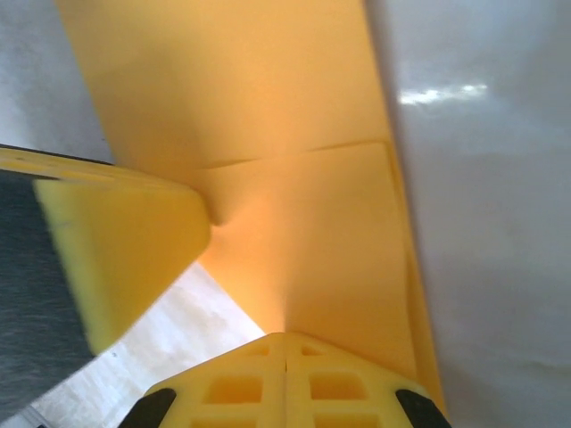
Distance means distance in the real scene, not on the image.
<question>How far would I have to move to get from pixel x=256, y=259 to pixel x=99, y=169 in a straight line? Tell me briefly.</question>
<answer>They're about 4.7 centimeters apart.</answer>
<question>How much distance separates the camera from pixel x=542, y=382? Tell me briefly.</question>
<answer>Roughly 6.4 centimeters.</answer>
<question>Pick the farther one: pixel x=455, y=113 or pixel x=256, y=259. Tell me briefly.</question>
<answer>Pixel x=256, y=259, it's more distant.</answer>
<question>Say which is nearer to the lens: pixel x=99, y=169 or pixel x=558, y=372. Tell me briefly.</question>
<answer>Closer: pixel x=558, y=372</answer>
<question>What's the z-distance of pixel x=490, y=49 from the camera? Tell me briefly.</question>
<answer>About 5.2 centimeters from the camera.</answer>
